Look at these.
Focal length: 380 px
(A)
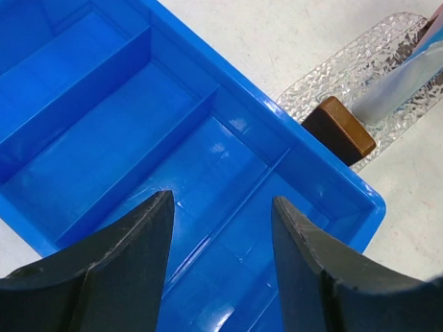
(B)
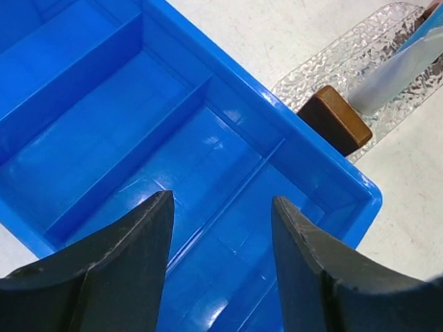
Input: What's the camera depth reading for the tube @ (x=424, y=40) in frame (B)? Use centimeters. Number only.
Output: 26.2
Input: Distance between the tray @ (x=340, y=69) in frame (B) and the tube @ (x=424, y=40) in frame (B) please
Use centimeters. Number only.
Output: 16.4
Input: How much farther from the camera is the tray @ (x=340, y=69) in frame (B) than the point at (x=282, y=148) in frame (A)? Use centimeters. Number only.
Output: 9.2
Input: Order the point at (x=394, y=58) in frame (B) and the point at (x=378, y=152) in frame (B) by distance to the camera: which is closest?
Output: point at (x=394, y=58) in frame (B)
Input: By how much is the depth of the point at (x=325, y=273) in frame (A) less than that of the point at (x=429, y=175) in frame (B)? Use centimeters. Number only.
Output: 33.7
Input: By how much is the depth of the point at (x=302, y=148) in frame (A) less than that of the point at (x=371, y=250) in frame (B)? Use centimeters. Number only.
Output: 6.3
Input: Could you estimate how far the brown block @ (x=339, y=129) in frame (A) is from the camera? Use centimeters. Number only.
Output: 31.8
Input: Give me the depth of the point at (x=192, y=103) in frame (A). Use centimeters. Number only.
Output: 38.2
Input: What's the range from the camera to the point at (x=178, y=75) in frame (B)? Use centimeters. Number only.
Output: 36.5
